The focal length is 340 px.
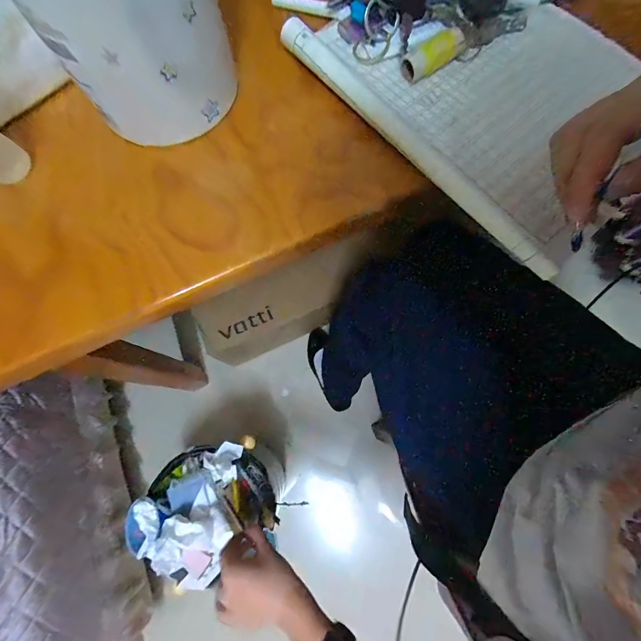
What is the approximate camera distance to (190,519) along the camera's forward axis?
21.54 inches

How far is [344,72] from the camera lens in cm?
24.6

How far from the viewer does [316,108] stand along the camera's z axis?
0.266m

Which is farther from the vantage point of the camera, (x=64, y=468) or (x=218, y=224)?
(x=64, y=468)

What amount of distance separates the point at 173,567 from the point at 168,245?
52.6 centimetres

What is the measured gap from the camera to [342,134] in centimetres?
25.4

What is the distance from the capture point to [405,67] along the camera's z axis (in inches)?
10.10

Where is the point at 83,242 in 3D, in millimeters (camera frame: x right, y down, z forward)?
(-171, -57, 243)

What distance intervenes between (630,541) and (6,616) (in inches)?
29.15

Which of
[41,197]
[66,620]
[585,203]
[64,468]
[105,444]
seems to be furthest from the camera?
[105,444]

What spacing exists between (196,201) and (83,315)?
11.0 centimetres

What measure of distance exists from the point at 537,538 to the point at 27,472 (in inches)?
28.95

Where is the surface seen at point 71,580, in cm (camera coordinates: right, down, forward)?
(-42.3, 44.2, 57.5)

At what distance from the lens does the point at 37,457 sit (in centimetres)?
58.8

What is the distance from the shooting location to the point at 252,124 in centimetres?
26.7

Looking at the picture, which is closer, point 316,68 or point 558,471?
point 316,68

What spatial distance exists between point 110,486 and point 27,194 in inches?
28.39

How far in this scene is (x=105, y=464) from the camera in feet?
2.480

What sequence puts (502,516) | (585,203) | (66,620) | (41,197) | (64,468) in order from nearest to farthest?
(585,203)
(41,197)
(502,516)
(66,620)
(64,468)

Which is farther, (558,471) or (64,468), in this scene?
(64,468)

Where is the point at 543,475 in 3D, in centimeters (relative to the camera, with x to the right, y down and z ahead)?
(22.9, 15.9, 34.7)

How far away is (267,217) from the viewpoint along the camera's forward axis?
0.246 metres

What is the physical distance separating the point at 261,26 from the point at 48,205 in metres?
0.233
